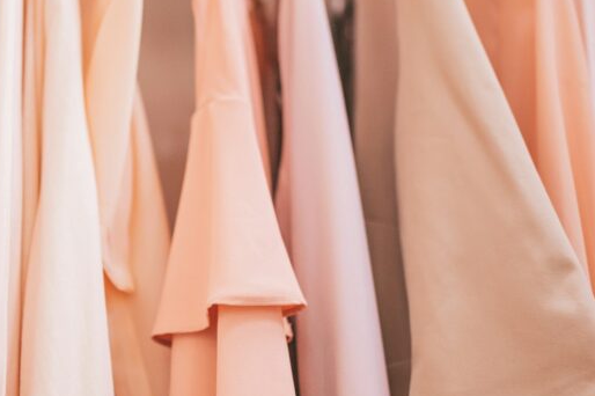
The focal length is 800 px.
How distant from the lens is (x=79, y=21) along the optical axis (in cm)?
72

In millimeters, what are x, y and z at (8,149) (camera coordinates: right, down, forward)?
(-227, -38, 610)

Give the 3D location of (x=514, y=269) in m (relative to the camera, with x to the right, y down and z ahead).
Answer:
(0.16, 0.05, 0.63)

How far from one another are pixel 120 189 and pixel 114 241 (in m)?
0.05

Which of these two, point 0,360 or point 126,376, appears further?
point 126,376

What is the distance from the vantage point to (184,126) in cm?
103

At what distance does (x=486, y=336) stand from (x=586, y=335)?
0.07 metres

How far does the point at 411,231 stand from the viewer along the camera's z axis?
2.20 ft

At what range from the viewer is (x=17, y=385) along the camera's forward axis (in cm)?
59

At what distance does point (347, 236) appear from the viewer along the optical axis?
67 centimetres

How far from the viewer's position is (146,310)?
0.70 m

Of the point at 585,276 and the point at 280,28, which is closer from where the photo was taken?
the point at 585,276

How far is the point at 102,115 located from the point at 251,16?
0.24 metres

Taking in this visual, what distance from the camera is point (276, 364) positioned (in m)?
0.60

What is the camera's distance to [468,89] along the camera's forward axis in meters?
0.67

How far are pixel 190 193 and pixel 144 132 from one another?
0.36 feet

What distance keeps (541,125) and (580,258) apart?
0.12m

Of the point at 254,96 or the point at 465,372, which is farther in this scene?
the point at 254,96

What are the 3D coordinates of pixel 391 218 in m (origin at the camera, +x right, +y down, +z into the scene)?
(0.08, 0.02, 0.75)

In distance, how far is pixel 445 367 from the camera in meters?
0.62

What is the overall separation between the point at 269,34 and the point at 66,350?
0.44m
